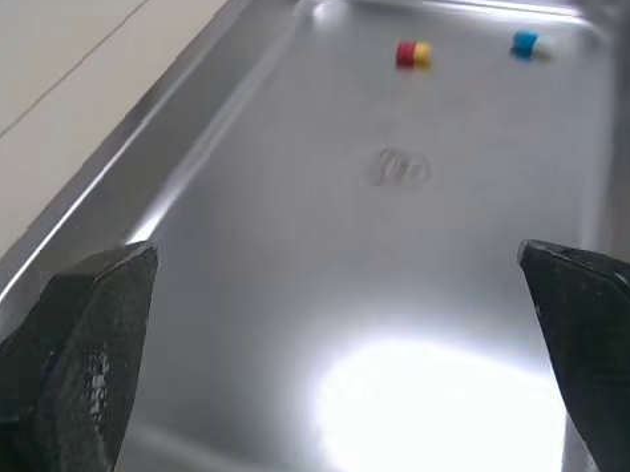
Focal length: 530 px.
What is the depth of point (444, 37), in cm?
27.4
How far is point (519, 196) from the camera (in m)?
0.204
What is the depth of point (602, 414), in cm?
7.6
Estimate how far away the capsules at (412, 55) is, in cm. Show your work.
True size ~ 1.7 cm
Edges: (396, 55), (431, 55)
Size in pixels = 431 - 396 = 35 px
Depth = focal length * true size / size in pixels = 530 * 1.7 / 35 = 25.7 cm
